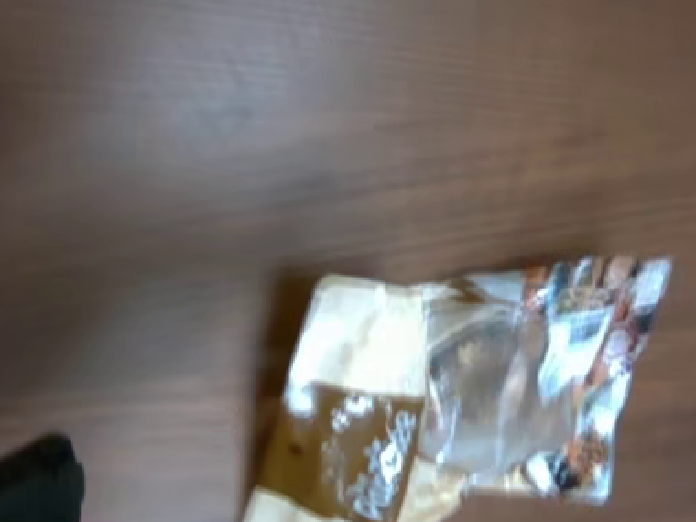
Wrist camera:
### Distance of the surface at 72,218 from the lens? A rough figure will do.
10in

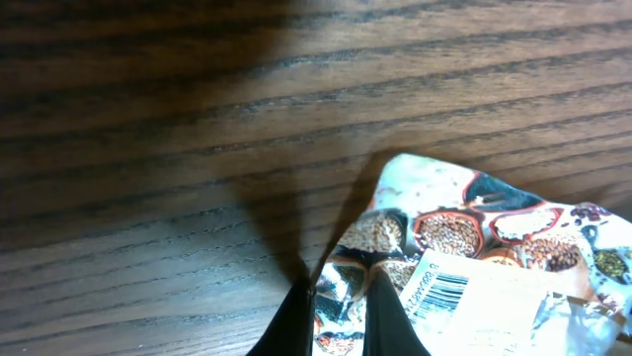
### Distance of the surface at 299,214 from the lens? A rough figure will do.
3in

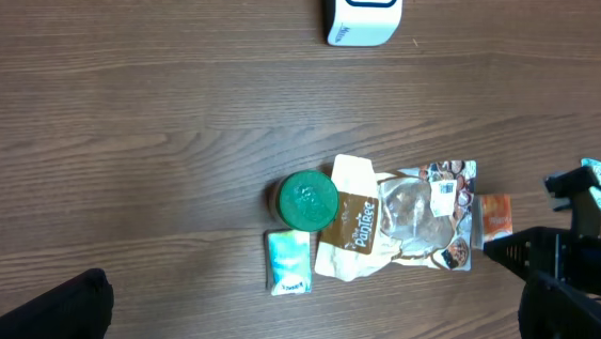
### Distance of the surface at 228,337 from the lens? A rough figure will do.
17in

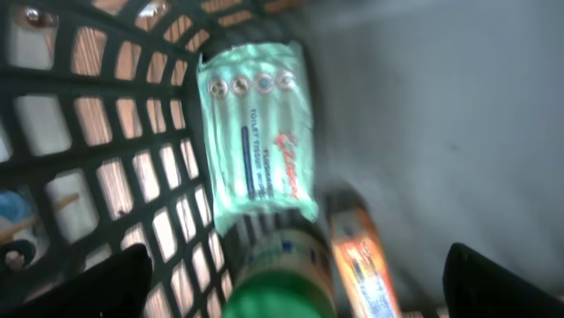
### Distance of the surface at 531,123 from the lens? A rough figure will do.
8in

